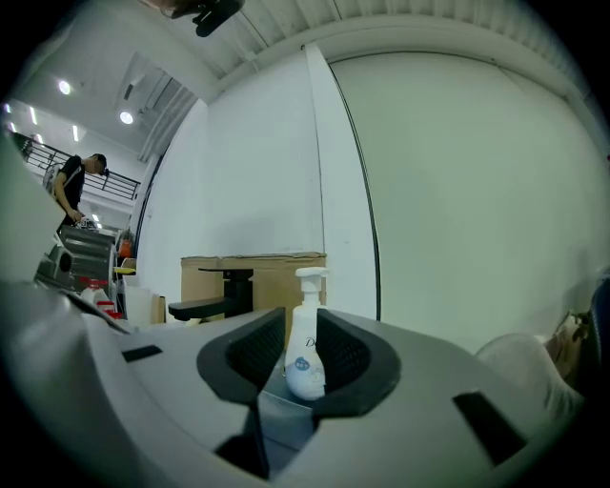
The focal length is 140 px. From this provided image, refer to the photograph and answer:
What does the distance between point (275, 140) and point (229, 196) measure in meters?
0.26

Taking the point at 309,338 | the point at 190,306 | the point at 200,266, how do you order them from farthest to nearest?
the point at 200,266 > the point at 190,306 > the point at 309,338

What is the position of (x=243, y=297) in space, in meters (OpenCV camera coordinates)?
(-0.112, 0.106, 0.247)

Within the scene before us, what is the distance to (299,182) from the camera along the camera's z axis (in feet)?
1.19

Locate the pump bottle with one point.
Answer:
(307, 357)

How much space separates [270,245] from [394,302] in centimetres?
40.3

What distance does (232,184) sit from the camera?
0.49m

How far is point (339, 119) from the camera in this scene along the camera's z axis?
319 mm

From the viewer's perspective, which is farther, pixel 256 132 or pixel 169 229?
pixel 169 229

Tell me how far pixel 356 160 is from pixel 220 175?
55.9cm

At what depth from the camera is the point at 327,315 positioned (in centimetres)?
9.5

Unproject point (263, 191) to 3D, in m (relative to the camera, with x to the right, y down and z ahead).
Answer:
(-0.121, -0.151, 0.414)

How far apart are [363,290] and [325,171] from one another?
26.3cm

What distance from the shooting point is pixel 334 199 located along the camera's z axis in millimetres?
287

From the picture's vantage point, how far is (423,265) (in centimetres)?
36.1

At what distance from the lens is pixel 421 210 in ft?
1.26

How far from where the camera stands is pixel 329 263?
26.7 centimetres

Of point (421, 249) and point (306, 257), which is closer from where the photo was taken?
point (306, 257)
